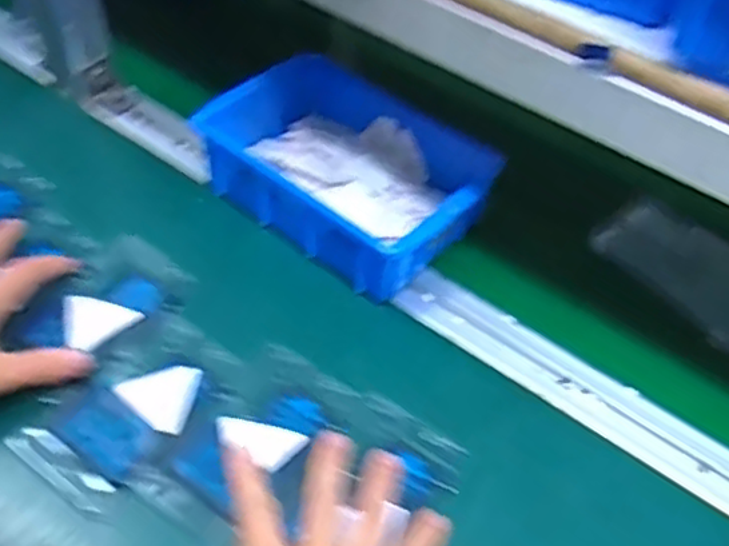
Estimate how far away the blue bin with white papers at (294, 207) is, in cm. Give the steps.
Opposite edges: (233, 87), (455, 241)
Physical span ≈ 20.7 cm
Span in pixels = √((455 − 233)² + (241 − 87)²) = 270 px
Focal length ≈ 820 px
Depth = focal length × physical span / span in pixels = 820 × 20.7 / 270 = 62.9 cm
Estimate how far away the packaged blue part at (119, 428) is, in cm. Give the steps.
Opposite edges: (4, 443), (209, 388)
Physical span ≈ 13.3 cm
Span in pixels = √((209 − 4)² + (443 − 388)²) = 212 px
Depth = focal length × physical span / span in pixels = 820 × 13.3 / 212 = 51.4 cm
